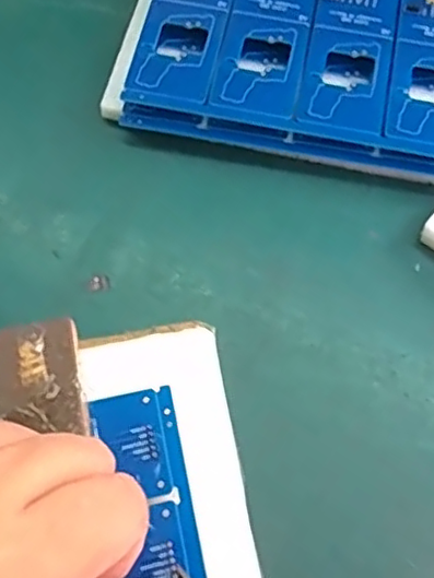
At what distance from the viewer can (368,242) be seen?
1.007ft

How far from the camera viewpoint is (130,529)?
0.615 feet

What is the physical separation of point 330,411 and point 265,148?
125 mm

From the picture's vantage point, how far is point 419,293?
0.979 feet

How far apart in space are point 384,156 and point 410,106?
0.085ft

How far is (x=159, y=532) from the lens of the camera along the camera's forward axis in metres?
0.244

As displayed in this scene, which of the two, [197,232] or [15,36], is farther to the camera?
[15,36]

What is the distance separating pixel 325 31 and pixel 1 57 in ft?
0.544

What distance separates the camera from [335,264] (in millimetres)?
303

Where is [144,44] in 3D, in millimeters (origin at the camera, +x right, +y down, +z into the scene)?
(-35, -118, 315)

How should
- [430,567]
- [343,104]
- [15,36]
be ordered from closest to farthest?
[430,567], [343,104], [15,36]

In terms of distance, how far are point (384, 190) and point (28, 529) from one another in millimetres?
219

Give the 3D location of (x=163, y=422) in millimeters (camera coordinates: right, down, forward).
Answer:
(-20, 50, 257)

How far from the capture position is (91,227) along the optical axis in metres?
0.307

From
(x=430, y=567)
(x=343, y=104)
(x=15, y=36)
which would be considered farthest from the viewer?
(x=15, y=36)

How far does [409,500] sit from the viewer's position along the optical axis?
269 millimetres

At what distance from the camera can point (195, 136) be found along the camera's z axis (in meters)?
0.315

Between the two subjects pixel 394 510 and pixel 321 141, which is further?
pixel 321 141

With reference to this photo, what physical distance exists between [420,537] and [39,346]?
0.531 ft

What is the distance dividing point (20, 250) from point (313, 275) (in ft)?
0.435

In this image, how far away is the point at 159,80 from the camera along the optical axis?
30.9 cm

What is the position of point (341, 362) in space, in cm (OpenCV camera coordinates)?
(5.3, 3.1, 28.8)
